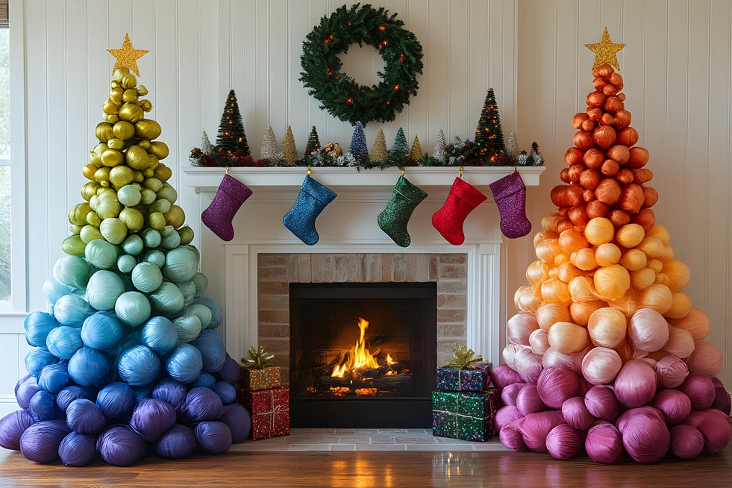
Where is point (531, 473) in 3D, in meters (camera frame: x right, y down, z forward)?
(0.61, 0.84, 2.39)

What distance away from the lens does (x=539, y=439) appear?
2.58 metres

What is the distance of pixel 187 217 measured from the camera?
10.1 feet

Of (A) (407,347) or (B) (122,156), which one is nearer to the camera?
(B) (122,156)

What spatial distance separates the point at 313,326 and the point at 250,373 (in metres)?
0.46

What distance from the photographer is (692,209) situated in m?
3.16

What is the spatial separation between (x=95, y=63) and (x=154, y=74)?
0.28 metres

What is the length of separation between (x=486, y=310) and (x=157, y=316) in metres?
1.45

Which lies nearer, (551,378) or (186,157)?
(551,378)

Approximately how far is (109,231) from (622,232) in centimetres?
204

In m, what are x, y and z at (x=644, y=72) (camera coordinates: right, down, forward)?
(1.33, -0.82, 3.12)

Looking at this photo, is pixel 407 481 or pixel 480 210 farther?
pixel 480 210

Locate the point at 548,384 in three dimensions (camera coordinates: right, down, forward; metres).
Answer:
(0.72, 0.55, 2.57)

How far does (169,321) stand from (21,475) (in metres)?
0.74

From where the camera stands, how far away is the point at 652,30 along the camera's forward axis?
3.11 m

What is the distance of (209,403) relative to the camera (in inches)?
100.0

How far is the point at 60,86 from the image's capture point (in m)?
3.10

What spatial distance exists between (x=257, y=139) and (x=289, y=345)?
0.97 metres

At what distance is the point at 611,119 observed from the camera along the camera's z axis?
8.80 feet

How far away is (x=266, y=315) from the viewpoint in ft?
10.1

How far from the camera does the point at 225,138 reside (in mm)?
2876
